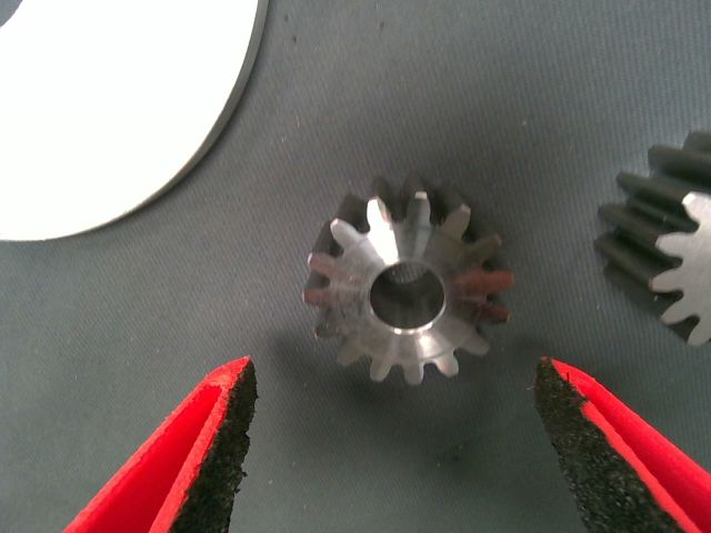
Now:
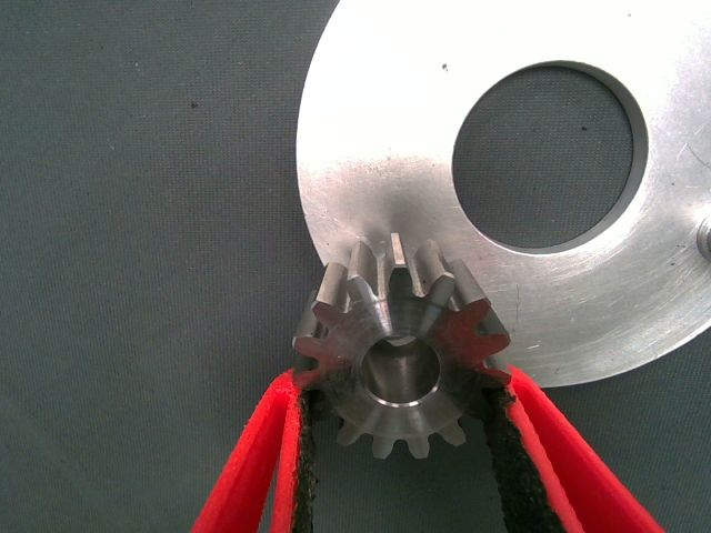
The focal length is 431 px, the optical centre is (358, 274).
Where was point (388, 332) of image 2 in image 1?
moved
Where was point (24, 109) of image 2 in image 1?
out of view
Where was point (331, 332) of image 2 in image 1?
moved
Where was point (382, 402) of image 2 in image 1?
moved
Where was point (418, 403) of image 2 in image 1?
moved
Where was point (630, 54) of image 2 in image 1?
out of view
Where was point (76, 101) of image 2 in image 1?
out of view
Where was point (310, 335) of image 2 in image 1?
moved
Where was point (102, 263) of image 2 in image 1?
out of view
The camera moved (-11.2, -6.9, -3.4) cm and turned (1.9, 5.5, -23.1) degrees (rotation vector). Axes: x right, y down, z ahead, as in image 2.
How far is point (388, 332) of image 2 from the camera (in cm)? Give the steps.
Same point in image 1: it moved, so can't triangulate
Depth by eye ~ 7.8 cm
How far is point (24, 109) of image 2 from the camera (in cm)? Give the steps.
Same point in image 1: out of view, so can't triangulate
Depth by eye ~ 12.6 cm
